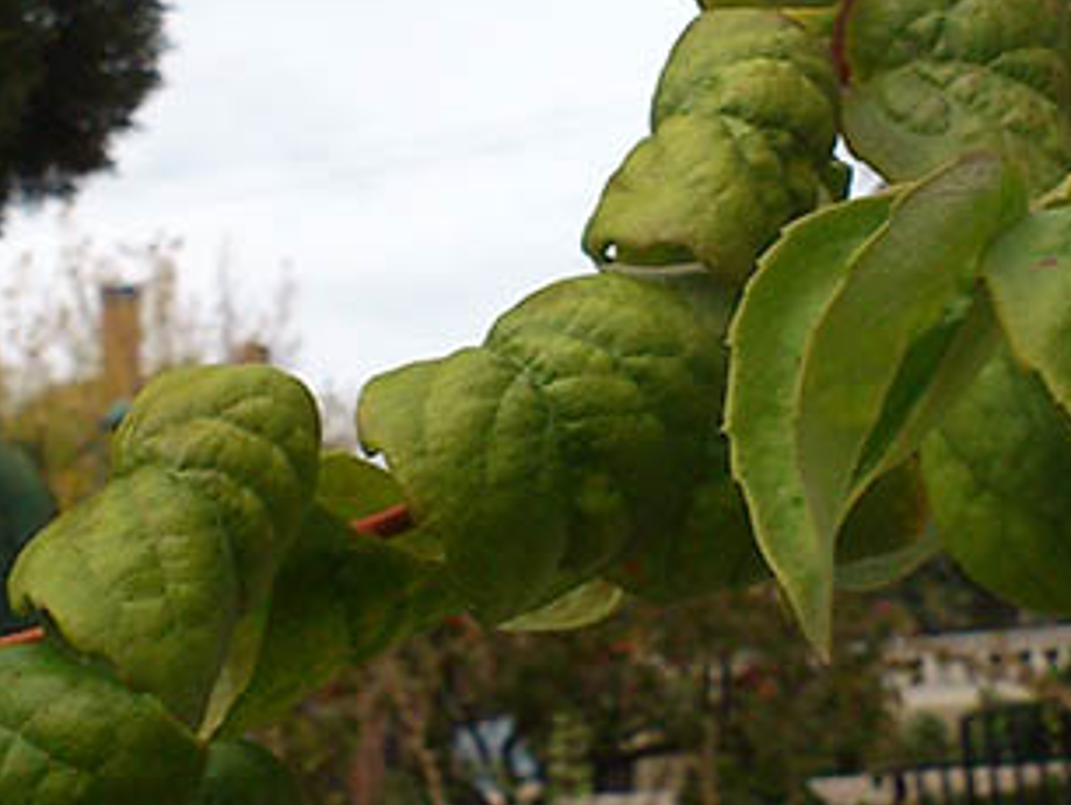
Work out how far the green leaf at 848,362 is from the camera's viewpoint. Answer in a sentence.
The green leaf at 848,362 has a depth from the camera of 65 cm.
